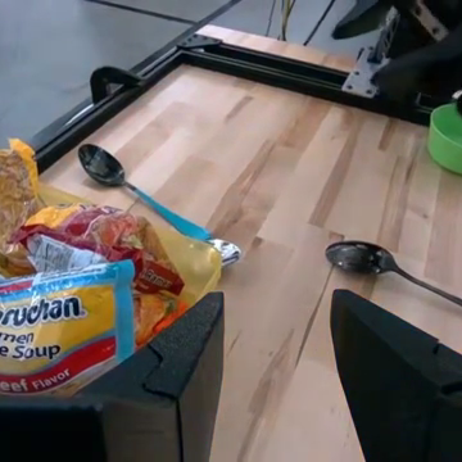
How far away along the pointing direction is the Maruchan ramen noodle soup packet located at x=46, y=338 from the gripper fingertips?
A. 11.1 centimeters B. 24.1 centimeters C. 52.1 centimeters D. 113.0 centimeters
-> A
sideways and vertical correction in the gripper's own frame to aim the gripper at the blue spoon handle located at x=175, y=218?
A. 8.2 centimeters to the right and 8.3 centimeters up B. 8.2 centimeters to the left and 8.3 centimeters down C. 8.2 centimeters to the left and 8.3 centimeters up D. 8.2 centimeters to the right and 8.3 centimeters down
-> B
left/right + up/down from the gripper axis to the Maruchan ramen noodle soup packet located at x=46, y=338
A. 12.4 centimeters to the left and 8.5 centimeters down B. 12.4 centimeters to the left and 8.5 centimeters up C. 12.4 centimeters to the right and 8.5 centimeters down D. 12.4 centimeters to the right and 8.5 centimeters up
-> A
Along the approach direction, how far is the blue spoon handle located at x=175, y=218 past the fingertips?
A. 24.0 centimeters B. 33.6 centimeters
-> B
